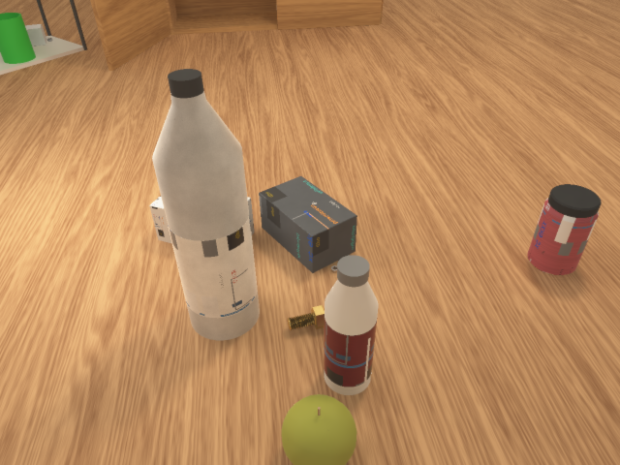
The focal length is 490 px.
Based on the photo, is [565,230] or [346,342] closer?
[346,342]

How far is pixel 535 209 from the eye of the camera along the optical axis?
806mm

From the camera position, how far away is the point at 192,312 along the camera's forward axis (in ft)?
1.926

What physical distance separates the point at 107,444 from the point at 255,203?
0.438 metres

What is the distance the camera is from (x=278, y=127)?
105.6 centimetres

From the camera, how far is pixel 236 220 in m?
0.510

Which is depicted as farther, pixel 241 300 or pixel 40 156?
pixel 40 156

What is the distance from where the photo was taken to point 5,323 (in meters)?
0.626

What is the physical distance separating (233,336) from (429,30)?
4.452ft

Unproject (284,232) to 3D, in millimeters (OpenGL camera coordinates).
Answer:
(-37, -1, -716)

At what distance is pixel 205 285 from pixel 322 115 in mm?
657

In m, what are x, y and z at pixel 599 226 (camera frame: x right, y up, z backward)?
(0.450, 0.010, -0.769)

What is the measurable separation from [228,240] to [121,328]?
21.3cm

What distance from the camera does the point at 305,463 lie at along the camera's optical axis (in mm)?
437

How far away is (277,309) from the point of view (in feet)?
2.094

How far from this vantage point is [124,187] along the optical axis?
2.871ft

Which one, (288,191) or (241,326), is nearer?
(241,326)
